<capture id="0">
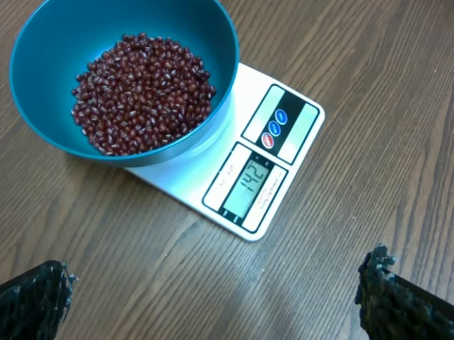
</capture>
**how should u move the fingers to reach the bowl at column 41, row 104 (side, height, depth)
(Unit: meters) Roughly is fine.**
0.14 left / 0.01 up / 0.17 forward

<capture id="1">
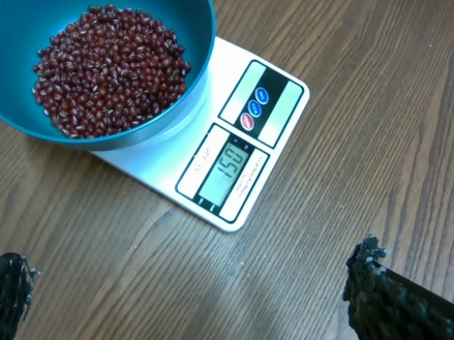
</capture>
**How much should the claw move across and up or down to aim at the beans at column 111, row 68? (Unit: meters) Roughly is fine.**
0.06 left / 0.02 up

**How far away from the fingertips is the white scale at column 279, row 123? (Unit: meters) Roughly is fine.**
0.22

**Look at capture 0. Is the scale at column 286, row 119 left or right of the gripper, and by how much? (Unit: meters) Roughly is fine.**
0.07 right

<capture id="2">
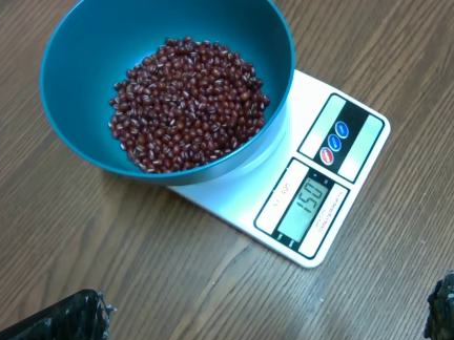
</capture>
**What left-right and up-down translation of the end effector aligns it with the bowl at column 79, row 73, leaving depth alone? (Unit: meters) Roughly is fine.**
0.14 left / 0.04 up

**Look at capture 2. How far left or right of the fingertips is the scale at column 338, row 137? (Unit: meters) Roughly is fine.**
0.06 right

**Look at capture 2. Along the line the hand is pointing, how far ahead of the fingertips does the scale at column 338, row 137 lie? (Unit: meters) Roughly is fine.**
0.21

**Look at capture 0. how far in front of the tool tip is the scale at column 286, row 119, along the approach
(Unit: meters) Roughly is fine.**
0.22

